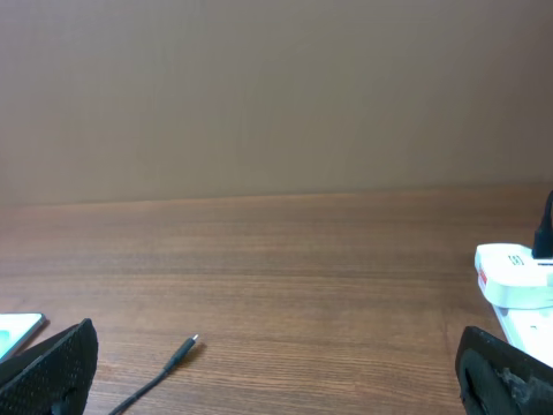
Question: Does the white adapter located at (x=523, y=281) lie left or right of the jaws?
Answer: right

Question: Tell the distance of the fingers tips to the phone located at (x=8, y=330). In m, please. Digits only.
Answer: 0.425

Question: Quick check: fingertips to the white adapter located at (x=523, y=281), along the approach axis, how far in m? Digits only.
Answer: 0.173

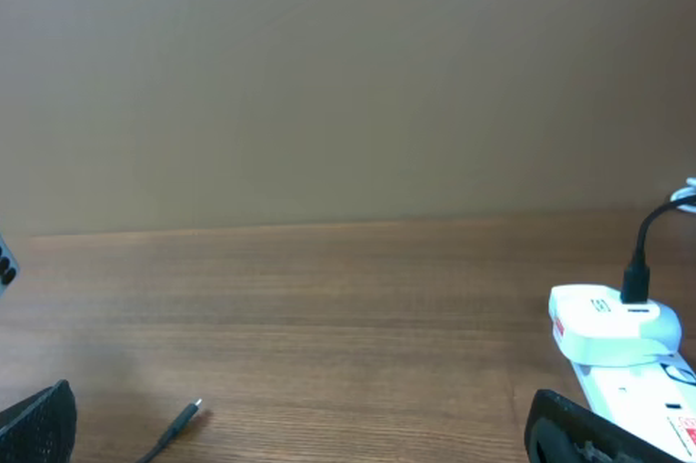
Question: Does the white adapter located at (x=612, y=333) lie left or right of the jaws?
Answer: right

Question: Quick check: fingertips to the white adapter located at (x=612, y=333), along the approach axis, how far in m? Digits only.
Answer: 0.172

